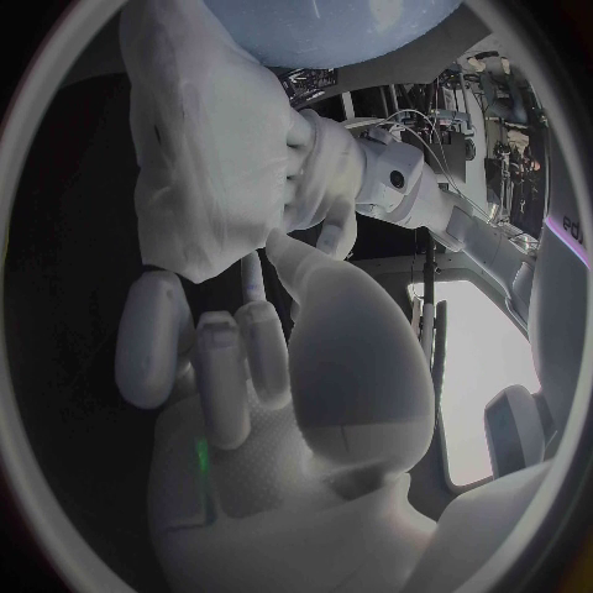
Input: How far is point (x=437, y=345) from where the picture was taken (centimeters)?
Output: 41.2 centimeters
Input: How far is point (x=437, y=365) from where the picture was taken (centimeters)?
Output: 38.2 centimeters
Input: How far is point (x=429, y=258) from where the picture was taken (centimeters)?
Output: 55.4 centimeters
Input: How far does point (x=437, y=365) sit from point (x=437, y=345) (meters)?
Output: 0.058 meters
